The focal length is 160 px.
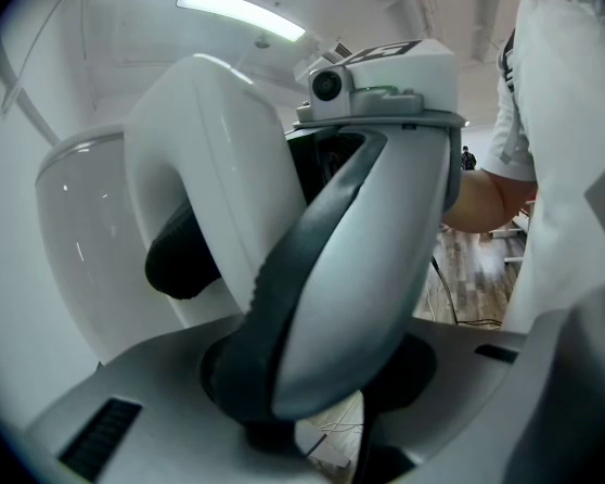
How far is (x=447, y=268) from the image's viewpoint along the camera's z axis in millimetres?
1562

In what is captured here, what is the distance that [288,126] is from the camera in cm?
275.8

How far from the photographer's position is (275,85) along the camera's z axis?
2019 mm

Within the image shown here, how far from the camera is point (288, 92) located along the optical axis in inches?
89.59

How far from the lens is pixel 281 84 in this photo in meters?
2.026

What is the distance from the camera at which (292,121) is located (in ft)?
9.136
